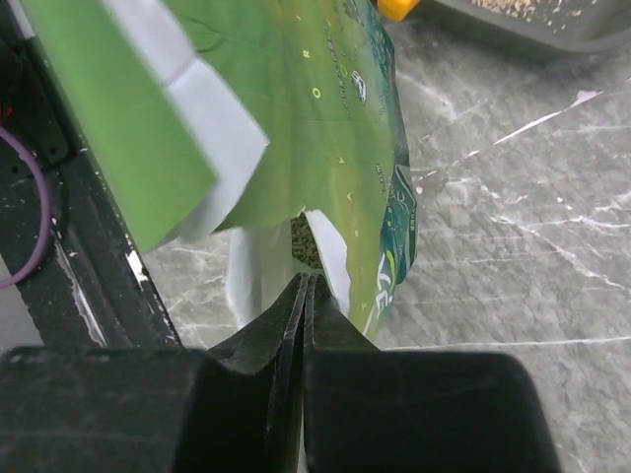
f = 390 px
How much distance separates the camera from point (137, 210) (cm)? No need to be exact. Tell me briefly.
I'd say 6 centimeters.

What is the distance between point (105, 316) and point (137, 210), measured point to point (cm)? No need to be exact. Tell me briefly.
It comes to 35 centimeters.

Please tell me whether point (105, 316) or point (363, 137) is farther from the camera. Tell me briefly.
Point (105, 316) is farther.

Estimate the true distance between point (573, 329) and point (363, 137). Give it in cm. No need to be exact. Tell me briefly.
I'd say 29 centimeters.

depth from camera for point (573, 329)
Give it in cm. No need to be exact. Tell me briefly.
It's about 34 centimeters away.

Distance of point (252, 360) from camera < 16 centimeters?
yes

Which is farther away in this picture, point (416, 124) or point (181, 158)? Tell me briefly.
The more distant is point (416, 124).

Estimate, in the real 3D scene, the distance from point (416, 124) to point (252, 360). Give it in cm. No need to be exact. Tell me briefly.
Around 31 centimeters.

